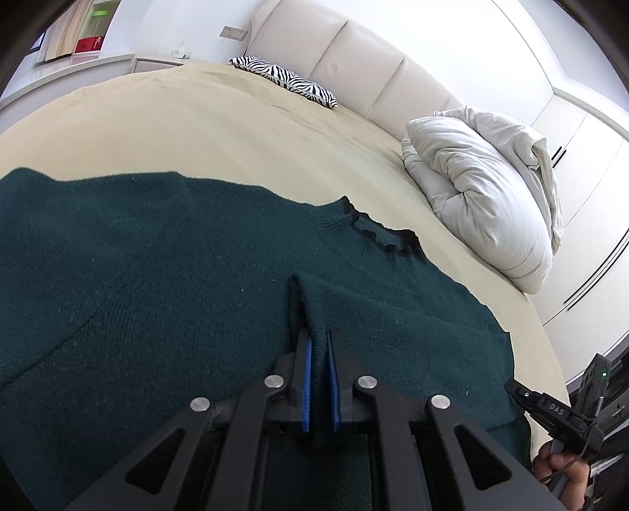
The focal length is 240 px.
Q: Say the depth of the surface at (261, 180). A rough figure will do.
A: 20 cm
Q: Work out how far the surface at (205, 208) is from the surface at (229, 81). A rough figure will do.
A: 58 cm
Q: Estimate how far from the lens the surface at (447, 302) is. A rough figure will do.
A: 23 cm
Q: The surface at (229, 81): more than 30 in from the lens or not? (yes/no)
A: no
